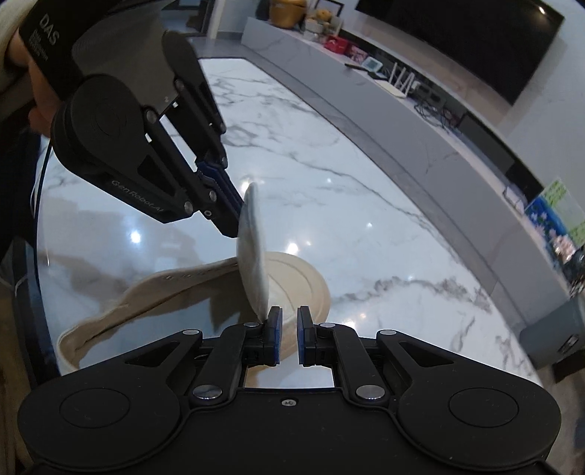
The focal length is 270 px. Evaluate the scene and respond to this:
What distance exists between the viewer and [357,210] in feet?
1.395

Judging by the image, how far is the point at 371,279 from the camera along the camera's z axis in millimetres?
349

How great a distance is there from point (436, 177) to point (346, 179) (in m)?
1.107

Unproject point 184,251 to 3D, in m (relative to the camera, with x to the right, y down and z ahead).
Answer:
(-0.118, 0.014, 0.288)

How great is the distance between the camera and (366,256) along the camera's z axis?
1.216 ft

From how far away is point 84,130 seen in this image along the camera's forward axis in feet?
0.274

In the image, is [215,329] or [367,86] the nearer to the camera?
[215,329]

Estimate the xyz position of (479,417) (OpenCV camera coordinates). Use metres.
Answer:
(0.039, 0.036, 0.038)

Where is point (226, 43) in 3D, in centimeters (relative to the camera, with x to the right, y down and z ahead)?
(-62.4, -188.0, 216.1)

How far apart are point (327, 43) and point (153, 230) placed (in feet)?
6.755

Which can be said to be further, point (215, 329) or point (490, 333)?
point (490, 333)

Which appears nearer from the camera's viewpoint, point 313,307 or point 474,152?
point 313,307

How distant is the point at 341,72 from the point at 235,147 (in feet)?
4.968

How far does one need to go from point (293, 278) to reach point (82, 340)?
0.581ft

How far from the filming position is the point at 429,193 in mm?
1382

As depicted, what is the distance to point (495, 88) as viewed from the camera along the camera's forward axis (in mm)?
997

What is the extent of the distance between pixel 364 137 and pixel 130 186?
1.645 metres

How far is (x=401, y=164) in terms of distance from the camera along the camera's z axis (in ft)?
4.821

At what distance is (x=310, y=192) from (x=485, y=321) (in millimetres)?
368

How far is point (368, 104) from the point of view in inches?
59.05

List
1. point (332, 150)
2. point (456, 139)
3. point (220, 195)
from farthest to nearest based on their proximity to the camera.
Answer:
point (456, 139) > point (332, 150) > point (220, 195)

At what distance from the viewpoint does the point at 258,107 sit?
0.538 metres

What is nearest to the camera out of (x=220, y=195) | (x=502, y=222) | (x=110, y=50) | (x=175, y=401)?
(x=175, y=401)
